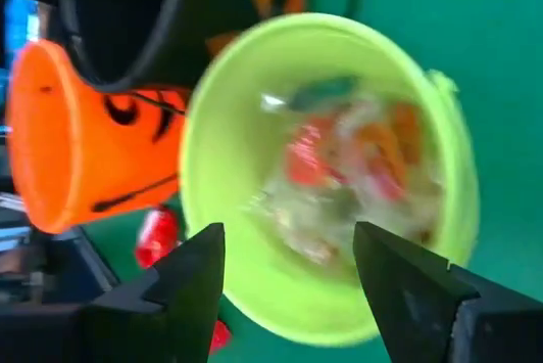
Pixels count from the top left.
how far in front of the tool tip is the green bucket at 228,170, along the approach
about 10.8 centimeters
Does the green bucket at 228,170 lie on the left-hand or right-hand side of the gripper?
left
